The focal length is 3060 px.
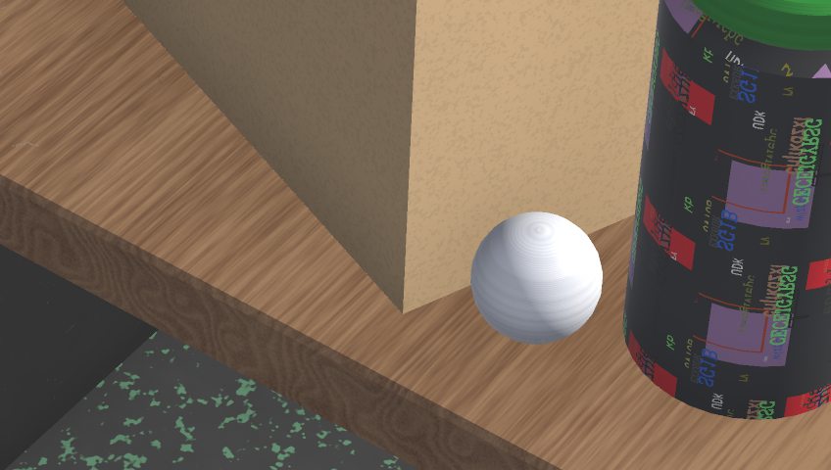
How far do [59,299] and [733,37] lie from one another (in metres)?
1.120

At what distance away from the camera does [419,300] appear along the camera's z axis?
0.891 meters

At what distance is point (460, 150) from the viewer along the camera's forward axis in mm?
859

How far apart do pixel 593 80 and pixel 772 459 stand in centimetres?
11.9

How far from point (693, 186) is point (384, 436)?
0.133m

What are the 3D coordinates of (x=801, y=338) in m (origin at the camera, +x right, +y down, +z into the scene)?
(0.105, 0.028, 0.836)

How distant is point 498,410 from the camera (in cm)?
86.4

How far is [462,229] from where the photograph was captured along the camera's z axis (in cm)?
88.2

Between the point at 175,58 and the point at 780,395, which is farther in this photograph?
the point at 175,58

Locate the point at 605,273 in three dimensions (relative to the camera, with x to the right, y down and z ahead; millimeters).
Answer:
(56, 11, 906)

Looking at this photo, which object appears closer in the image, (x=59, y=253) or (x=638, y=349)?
(x=638, y=349)

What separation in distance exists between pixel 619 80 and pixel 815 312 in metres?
0.097

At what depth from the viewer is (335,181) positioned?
898 mm

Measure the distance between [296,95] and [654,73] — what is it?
0.132 m

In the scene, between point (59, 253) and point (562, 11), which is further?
point (59, 253)

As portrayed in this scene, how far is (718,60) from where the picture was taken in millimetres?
777

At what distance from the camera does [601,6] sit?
2.807 feet

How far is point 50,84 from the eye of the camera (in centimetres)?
96.0

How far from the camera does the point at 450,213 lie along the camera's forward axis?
0.874m

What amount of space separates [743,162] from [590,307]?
0.302 feet

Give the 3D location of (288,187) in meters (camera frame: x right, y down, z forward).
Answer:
(-0.039, -0.014, 0.929)
